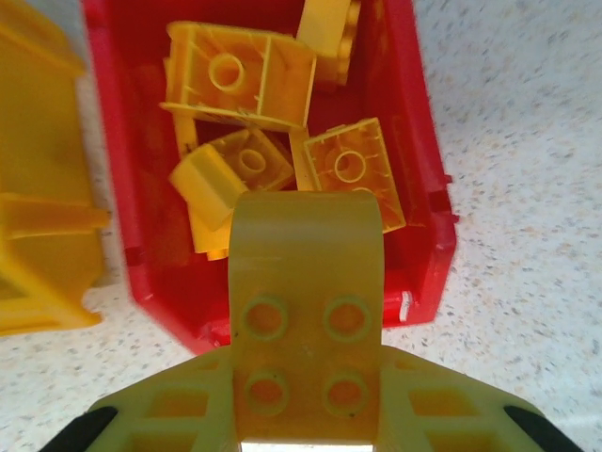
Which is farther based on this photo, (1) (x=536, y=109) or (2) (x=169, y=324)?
(1) (x=536, y=109)

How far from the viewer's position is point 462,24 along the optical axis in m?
0.203

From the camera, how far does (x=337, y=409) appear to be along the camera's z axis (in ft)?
0.254

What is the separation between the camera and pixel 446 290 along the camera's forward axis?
0.205 m

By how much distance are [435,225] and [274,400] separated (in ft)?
0.273

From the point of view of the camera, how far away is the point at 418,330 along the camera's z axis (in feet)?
0.678

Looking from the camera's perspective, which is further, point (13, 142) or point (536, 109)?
point (536, 109)

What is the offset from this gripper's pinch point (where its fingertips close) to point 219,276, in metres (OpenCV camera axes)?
(-0.047, -0.009, 0.110)

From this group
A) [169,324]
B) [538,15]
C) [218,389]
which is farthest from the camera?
[538,15]

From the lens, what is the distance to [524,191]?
202 millimetres

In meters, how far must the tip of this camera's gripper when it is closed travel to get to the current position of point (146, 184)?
0.096

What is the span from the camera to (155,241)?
14.4cm

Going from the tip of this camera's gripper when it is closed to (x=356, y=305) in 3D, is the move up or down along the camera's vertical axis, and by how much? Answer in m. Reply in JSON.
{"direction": "up", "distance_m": 0.019}

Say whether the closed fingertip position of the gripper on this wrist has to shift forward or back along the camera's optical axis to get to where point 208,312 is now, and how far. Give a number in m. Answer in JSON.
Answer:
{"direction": "forward", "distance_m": 0.082}

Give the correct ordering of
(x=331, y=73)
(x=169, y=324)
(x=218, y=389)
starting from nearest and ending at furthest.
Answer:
(x=218, y=389) < (x=169, y=324) < (x=331, y=73)

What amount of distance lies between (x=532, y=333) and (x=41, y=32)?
0.301m

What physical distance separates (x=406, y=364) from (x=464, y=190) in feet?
0.498

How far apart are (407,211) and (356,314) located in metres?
0.085

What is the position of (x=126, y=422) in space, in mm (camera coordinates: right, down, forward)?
(-28, 31, 59)

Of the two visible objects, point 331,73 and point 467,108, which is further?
point 467,108

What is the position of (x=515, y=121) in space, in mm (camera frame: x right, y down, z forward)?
(118, -60, 202)

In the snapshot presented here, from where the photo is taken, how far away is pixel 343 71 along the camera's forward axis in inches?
7.02

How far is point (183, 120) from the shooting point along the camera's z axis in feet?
0.567

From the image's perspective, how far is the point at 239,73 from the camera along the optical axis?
0.471 feet

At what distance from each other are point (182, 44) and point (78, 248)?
11.5 cm

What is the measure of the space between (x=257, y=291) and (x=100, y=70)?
114 millimetres

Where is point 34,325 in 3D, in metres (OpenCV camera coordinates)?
(-0.138, 0.049, 0.187)
